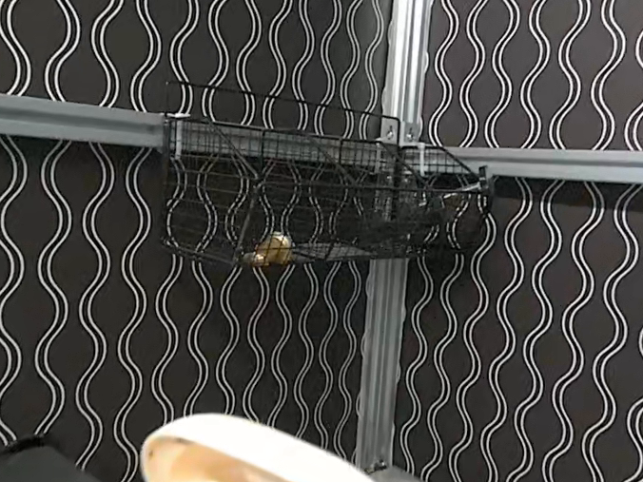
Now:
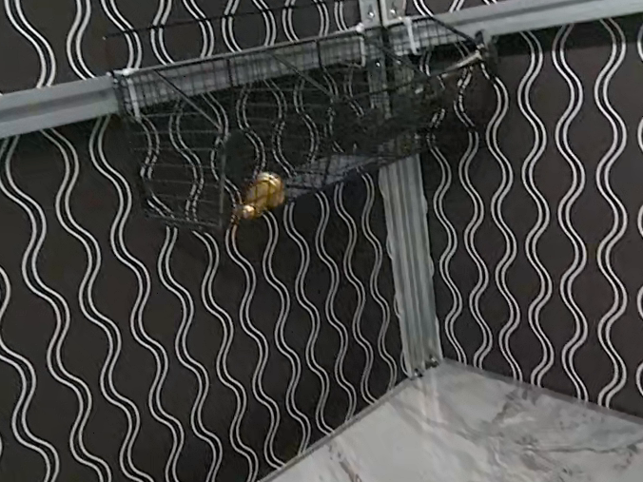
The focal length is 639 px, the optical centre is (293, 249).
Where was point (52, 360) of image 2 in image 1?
[40, 355]
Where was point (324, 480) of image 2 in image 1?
out of view
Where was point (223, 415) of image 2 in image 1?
hidden
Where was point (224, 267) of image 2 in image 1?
[214, 317]
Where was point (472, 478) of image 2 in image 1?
out of view
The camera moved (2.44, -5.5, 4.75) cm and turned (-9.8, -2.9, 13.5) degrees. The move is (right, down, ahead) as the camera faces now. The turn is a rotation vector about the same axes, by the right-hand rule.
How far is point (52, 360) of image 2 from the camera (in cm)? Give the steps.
Match in image 1: (40, 355)
Lens distortion: small, but non-square pixels can throw off triangulation
Depth by eye ≈ 56.9 cm
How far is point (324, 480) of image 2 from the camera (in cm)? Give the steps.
Match in image 1: out of view, so can't triangulate
Depth by eye ≈ 64.7 cm
